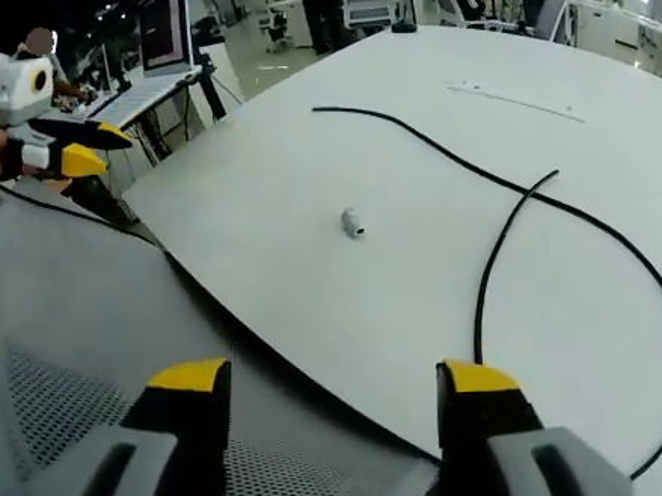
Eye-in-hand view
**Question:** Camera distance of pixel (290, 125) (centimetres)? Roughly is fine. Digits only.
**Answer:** 57

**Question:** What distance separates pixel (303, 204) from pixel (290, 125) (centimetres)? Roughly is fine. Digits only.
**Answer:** 24

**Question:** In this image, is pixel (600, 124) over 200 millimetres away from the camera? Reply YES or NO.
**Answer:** YES

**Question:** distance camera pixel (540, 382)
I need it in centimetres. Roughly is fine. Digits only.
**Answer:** 20

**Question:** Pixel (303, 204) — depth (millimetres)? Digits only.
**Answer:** 410

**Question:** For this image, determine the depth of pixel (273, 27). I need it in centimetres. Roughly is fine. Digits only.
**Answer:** 382

